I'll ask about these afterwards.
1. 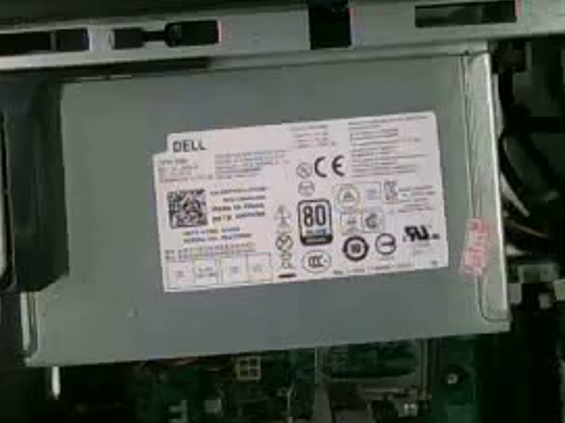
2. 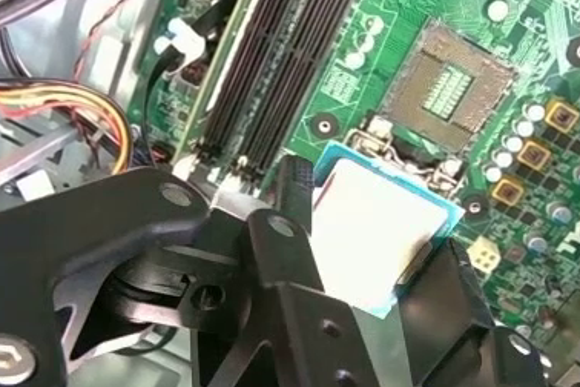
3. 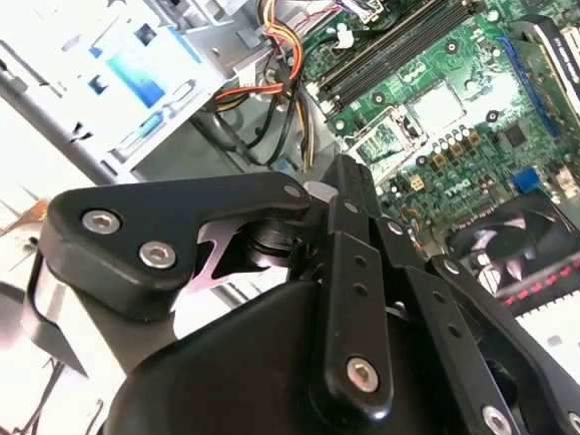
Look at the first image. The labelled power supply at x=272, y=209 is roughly 0.075 m across.
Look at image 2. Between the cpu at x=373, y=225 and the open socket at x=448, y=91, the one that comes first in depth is the cpu.
